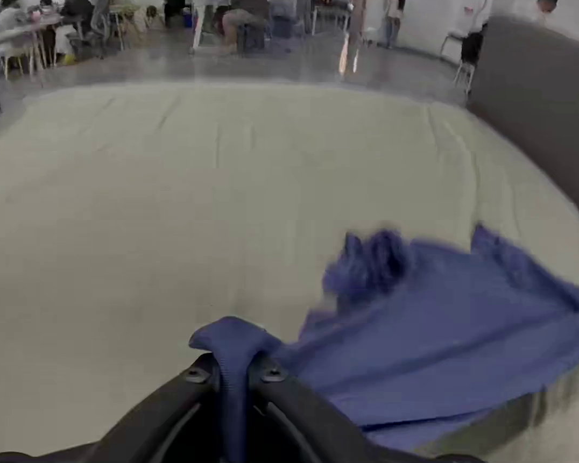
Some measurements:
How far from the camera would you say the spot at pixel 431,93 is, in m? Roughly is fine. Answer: Roughly 3.6 m from the viewpoint.
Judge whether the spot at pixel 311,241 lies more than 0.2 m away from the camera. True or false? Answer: true
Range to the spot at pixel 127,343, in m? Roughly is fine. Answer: Depth: 0.3 m.
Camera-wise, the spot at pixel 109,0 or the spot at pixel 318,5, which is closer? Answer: The spot at pixel 109,0 is closest.
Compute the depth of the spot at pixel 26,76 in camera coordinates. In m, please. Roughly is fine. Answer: Close to 2.8 m.
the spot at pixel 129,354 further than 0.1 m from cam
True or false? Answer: true
